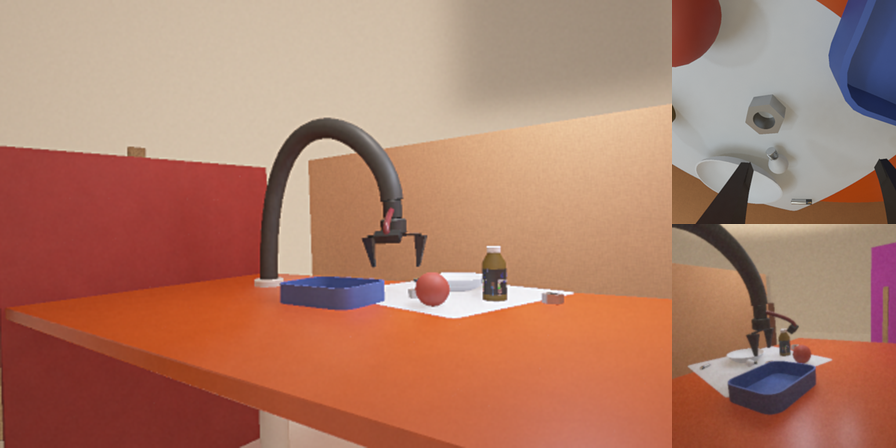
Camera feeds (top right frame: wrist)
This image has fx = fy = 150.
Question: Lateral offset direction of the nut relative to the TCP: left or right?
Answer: Left.

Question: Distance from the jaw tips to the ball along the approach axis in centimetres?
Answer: Roughly 1.0 cm.

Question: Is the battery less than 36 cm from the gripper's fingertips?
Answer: Yes.

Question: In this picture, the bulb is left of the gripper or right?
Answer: Left.

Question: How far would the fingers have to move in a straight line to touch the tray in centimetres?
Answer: Roughly 12.9 cm.

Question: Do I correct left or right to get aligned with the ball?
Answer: Left.

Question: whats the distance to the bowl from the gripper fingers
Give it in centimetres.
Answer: Roughly 22.6 cm.

